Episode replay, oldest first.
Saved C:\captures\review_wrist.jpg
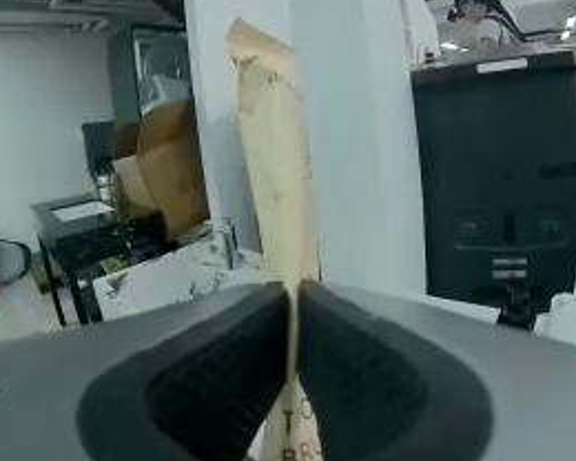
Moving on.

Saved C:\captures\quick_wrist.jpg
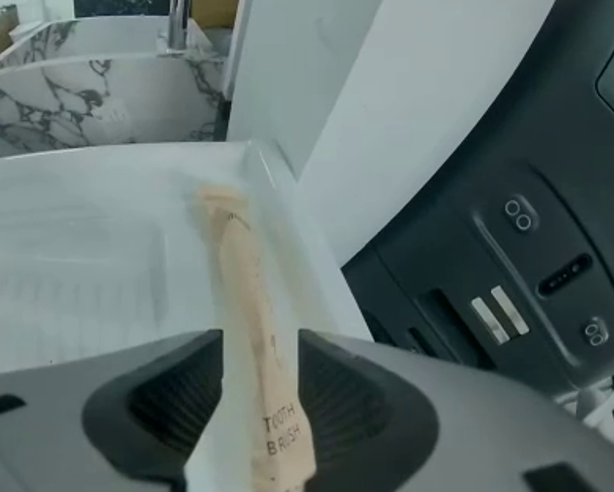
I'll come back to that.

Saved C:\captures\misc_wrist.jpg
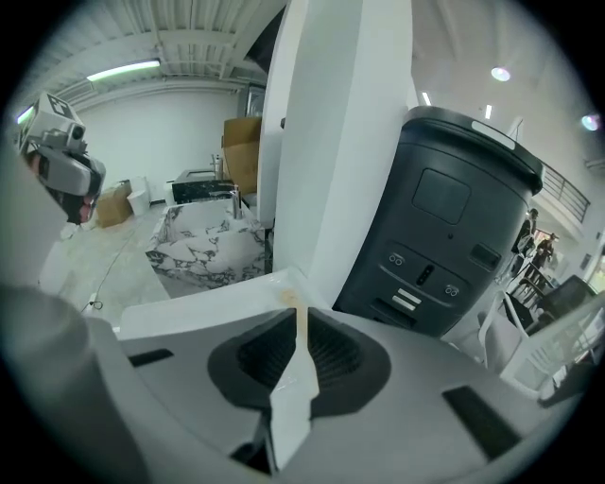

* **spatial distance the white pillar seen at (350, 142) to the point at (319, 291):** 44.1cm
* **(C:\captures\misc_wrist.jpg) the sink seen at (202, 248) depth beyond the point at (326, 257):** 7.8cm
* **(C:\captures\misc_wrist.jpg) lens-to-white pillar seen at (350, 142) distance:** 22.4cm
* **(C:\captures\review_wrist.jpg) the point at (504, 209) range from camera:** 86.3cm
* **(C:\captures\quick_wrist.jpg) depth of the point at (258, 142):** 21.2cm
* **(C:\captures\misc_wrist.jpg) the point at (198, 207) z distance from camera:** 72.6cm
